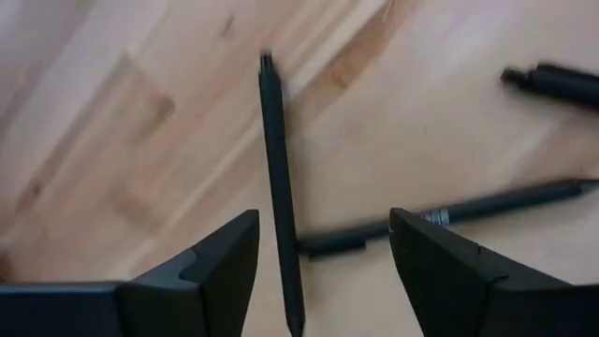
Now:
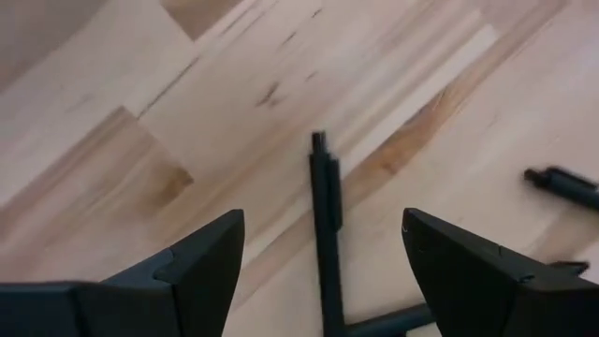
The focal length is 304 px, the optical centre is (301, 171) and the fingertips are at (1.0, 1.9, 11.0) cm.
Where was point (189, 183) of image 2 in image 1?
[173, 108]
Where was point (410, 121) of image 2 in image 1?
[360, 32]
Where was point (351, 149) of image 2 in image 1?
[301, 67]
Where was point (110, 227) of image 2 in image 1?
[118, 154]
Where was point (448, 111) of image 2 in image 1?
[401, 17]
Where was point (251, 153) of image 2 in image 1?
[217, 79]
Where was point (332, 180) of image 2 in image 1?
[276, 110]
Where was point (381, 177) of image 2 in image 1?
[333, 92]
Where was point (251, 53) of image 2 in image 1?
out of view
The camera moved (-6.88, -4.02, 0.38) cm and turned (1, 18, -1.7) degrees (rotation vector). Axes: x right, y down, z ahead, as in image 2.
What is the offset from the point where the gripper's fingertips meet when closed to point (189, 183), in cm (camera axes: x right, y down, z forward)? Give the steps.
Match in image 1: (173, 108)
Lens distortion: small
Corrected for the turn = (173, 108) rotated by (-1, -18, 1.7) degrees = (42, 94)
Disparity in x = 42 - 189 = -147 px
Pixels from centre = 42 - 301 = -259 px
Depth = (focal length * move right - pixels from centre * move ahead) / disparity = (304 * (-6.88) - (-259) * 0.38) / (-147) = (-2091.52 - (-98.42)) / (-147) = -1993.1 / (-147) = 13.6 cm
Right of the camera = (x - centre x) * depth / focal length = (189 - 301) * 13.6 / 304 = -5.0 cm
Down from the camera = (y - centre y) * depth / focal length = (183 - 171) * 13.6 / 304 = 0.5 cm
Offset = (right, down, depth) - fingertips = (-5.0, 0.5, 13.6) - (1.0, 1.9, 11.0) = (-6.0, -1.4, 2.6) cm
Between the fingers? no
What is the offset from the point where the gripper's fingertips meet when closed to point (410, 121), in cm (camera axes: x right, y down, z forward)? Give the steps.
Match in image 1: (360, 32)
Lens distortion: small
Corrected for the turn = (360, 32) rotated by (-1, -18, 1.7) degrees = (267, 40)
Disparity in x = 267 - 410 = -143 px
Pixels from centre = 267 - 301 = -34 px
Depth = (focal length * move right - pixels from centre * move ahead) / disparity = (304 * (-6.88) - (-34) * 0.38) / (-143) = (-2091.52 - (-12.92)) / (-143) = -2078.6 / (-143) = 14.5 cm
Right of the camera = (x - centre x) * depth / focal length = (410 - 301) * 14.5 / 304 = 5.2 cm
Down from the camera = (y - centre y) * depth / focal length = (121 - 171) * 14.5 / 304 = -2.4 cm
Offset = (right, down, depth) - fingertips = (5.2, -2.4, 14.5) - (1.0, 1.9, 11.0) = (4.2, -4.3, 3.5) cm
Between the fingers? no
